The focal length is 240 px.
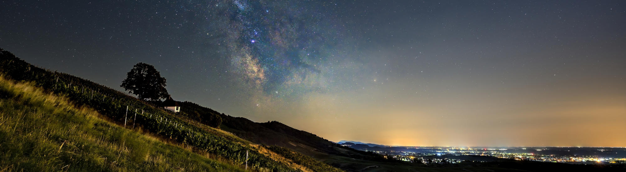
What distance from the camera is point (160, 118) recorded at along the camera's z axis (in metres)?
23.0

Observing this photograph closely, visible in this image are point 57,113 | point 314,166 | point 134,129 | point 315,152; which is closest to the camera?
point 57,113

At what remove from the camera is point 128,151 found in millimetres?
8602

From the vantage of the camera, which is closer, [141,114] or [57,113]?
[57,113]

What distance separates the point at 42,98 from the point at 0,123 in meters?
7.05

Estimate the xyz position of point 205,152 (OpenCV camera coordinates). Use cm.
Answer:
(-791, 489, 1770)

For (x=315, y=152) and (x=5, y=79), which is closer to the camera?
(x=5, y=79)

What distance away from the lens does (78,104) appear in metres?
16.2

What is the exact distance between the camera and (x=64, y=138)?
23.4 feet

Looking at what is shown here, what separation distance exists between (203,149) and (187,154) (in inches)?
204

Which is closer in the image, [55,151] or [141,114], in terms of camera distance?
[55,151]

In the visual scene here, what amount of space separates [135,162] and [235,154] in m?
13.3

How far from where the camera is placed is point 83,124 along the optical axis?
33.9 ft

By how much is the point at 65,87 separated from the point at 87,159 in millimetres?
15554

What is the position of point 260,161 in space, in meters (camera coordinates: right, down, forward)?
(-4.80, 6.95, 22.03)

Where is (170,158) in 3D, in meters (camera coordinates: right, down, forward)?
(-6.51, 3.30, 11.01)

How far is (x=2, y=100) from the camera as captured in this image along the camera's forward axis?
9086 mm

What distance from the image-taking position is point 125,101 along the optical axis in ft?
94.3

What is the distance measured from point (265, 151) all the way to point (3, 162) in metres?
33.9

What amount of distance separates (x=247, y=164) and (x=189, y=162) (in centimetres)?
867

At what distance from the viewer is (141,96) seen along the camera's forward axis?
48.8 meters

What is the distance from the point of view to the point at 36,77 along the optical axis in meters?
15.5

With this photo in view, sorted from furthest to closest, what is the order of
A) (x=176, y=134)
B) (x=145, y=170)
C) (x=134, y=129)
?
(x=176, y=134) > (x=134, y=129) > (x=145, y=170)
